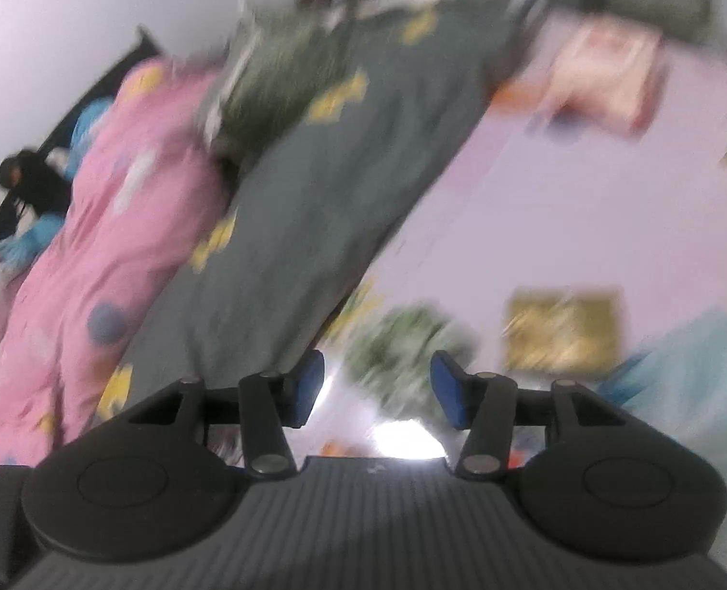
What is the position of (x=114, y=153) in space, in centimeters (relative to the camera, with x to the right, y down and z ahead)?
(-40.7, -22.0, 44.4)

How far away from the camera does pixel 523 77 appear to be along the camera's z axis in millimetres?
348

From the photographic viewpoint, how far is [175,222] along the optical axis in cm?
35.7

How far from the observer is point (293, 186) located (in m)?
0.310

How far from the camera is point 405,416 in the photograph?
238 millimetres

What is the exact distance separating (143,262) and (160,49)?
214.4 centimetres

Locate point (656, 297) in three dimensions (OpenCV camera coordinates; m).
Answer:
(0.208, 0.006, 0.193)

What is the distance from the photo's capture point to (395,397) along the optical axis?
235 millimetres

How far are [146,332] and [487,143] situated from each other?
402 millimetres

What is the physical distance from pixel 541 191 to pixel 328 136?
20.4cm

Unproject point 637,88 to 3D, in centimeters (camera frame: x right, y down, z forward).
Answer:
(26.1, -19.4, 22.4)

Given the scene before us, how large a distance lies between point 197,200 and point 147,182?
7.4cm

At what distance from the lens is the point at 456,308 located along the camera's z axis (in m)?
0.260

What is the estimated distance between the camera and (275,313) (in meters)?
0.288

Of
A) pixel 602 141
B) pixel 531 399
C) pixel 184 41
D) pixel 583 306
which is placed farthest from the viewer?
pixel 184 41

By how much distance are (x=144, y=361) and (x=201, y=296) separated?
0.098 m

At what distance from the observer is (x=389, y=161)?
0.314 meters

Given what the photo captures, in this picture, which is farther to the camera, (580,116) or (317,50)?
(317,50)

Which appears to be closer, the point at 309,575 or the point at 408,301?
the point at 309,575

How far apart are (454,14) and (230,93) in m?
0.325

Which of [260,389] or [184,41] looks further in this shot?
[184,41]

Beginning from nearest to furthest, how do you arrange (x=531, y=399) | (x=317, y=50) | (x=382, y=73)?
(x=531, y=399) → (x=382, y=73) → (x=317, y=50)

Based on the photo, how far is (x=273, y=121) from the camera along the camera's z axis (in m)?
0.429
